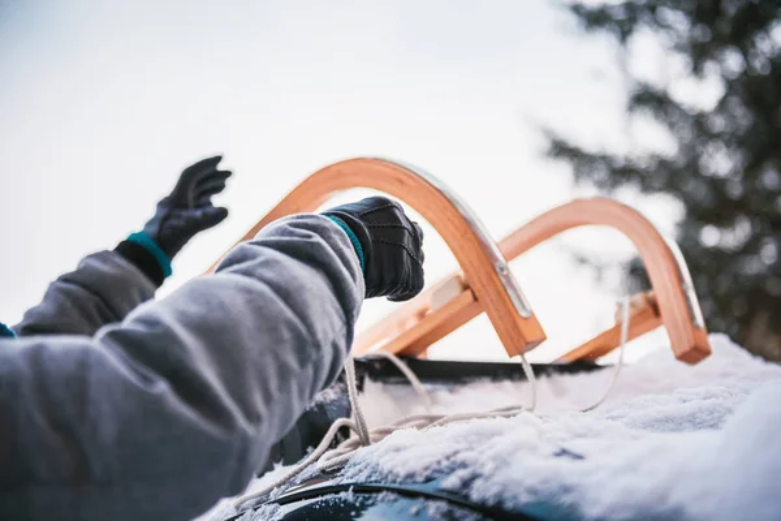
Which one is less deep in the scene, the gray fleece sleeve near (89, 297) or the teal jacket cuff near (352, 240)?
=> teal jacket cuff
